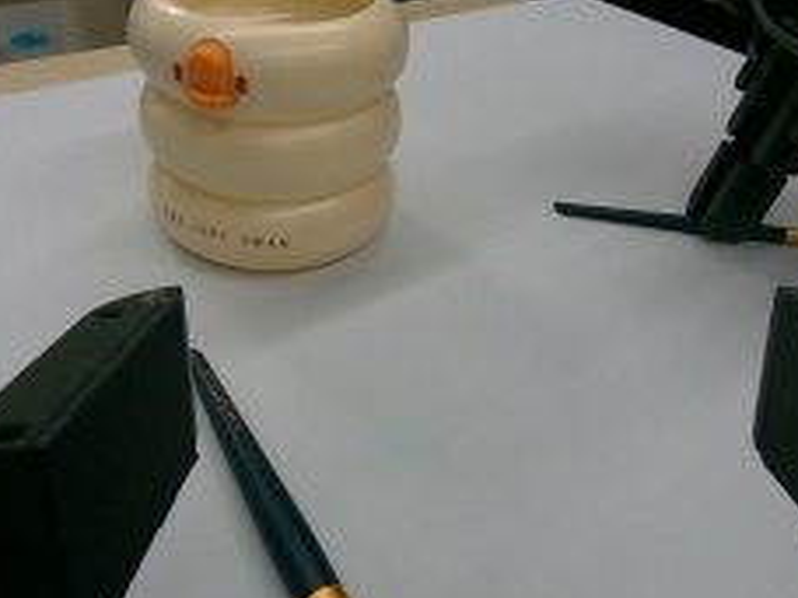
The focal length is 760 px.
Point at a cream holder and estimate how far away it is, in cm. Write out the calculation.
Location: (271, 40)
Endpoints: (127, 40), (407, 40)
Span in pixels = 407 − 127 = 280 px
Actual span ≈ 9.9 cm
Distance from the camera = focal length × actual span / span in pixels = 760 × 9.9 / 280 = 26.9 cm
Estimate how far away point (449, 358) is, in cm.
27.4
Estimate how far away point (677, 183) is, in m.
0.405
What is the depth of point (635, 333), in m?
0.296
